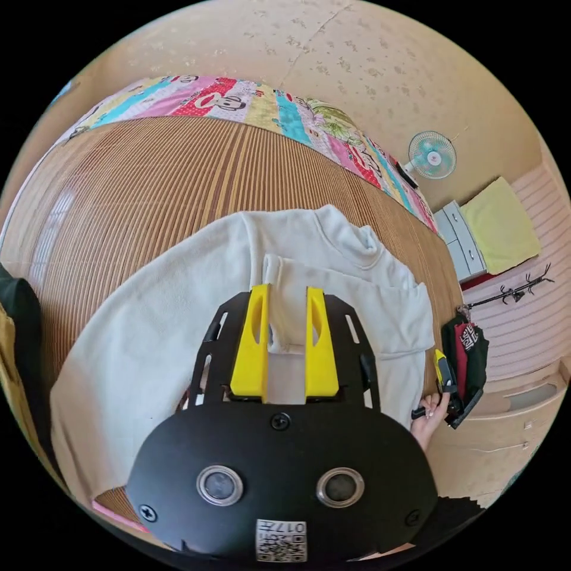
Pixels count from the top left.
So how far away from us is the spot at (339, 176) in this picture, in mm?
Around 402mm
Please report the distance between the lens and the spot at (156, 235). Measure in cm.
Around 16.3cm
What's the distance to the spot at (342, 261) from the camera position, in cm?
Around 25.2cm
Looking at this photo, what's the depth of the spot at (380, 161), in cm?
Around 71.0cm
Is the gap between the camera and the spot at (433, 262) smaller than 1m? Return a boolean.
True
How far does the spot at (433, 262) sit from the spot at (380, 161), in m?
Around 0.654m
